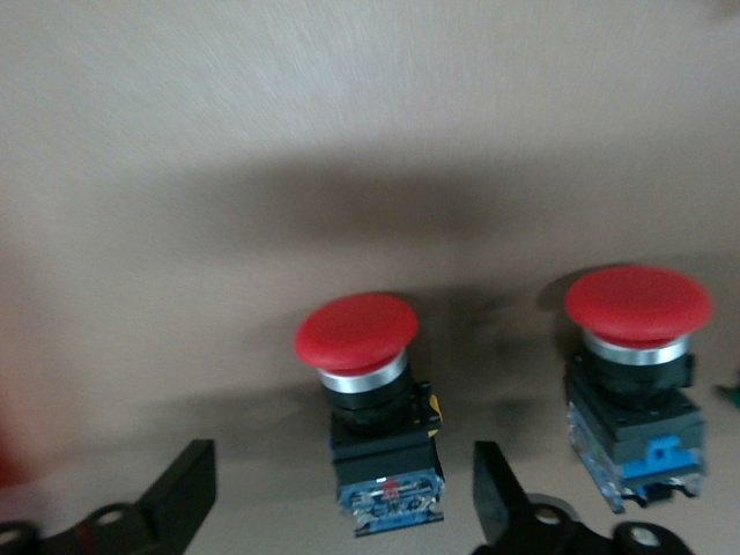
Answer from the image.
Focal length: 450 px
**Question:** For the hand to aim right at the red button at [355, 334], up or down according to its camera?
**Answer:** Up.

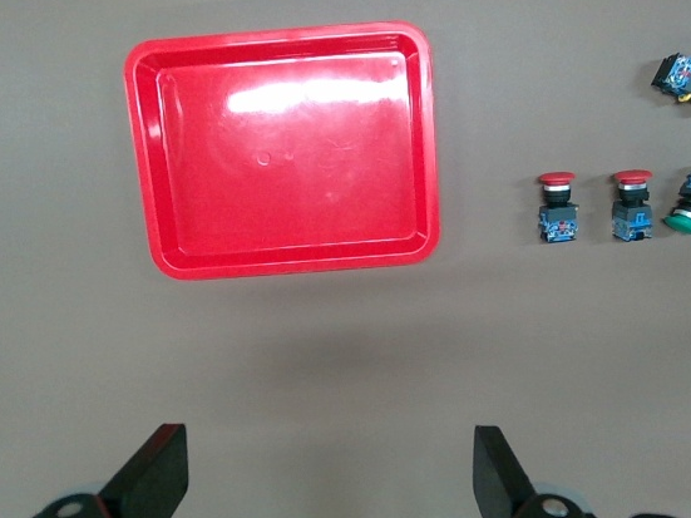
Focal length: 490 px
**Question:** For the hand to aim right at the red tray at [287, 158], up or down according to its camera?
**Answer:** Up.

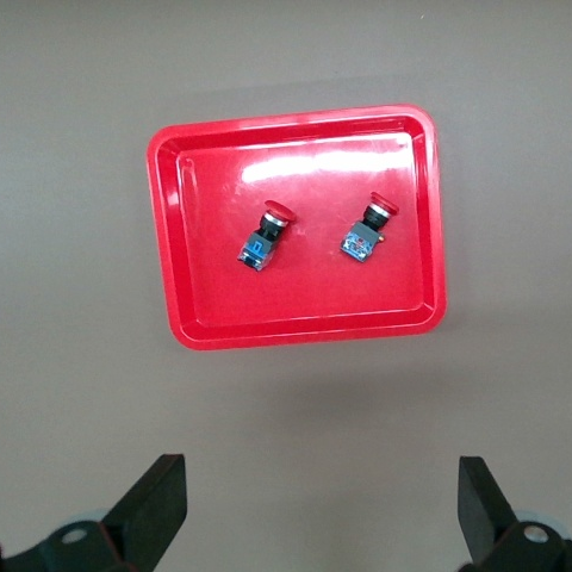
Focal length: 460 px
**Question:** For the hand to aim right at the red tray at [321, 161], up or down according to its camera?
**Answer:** Up.

